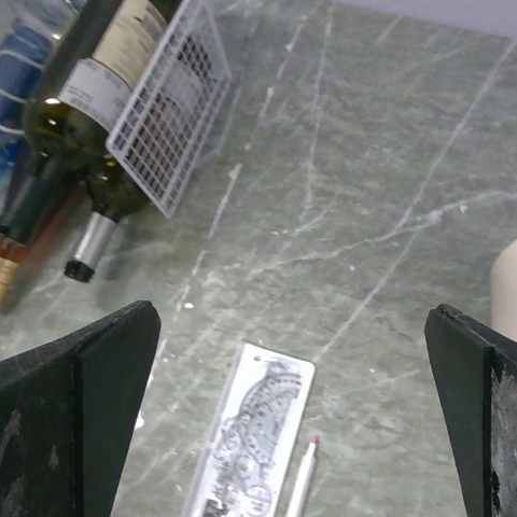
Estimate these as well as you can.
Assess: does a 18 centimetres forward motion of the gripper leave the fingertips short of the wine rack at (156, 140)?
Yes.
Which lateral direction in the image, right or left, should the bottle at (96, 67) be shifted to align with the gripper?
Right.
Is 70 centimetres forward too far, in the sense that the gripper's fingertips would go past the bottle at (96, 67)?
Yes.
Right or left — which way should the gripper go to back away from the wine rack at (156, 140)?
Right.
